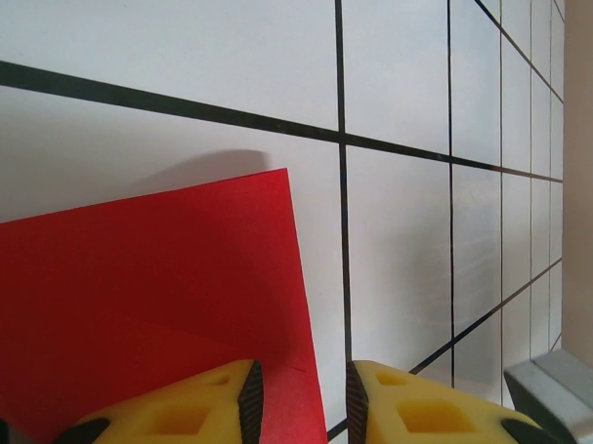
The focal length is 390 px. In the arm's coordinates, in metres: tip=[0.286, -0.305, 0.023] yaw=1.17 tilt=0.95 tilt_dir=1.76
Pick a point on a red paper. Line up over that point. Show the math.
Red paper: at (122, 298)
Going straight down, the gripper lands at: (276, 368)
Offset right in the image ≈ -0.039 m
Offset up in the image ≈ 0.023 m
Image right, in the arm's axes = (cos(yaw), sin(yaw)) = (cos(1.17), sin(1.17)) = (0.390, 0.921)
Image up, in the arm's axes = (-sin(yaw), cos(yaw)) = (-0.921, 0.390)
Move = offset right × image right + offset up × image up = -0.039 × (0.390, 0.921) + 0.023 × (-0.921, 0.390) = (-0.036, -0.027) m
New position = tip + move = (0.286, -0.305) + (-0.036, -0.027) = (0.250, -0.332) m
Distance to move = √((-0.036)² + (-0.027)²) = 0.045 m
Already lined up (within 0.02 m)? 0.045 ≥ 0.02, so no
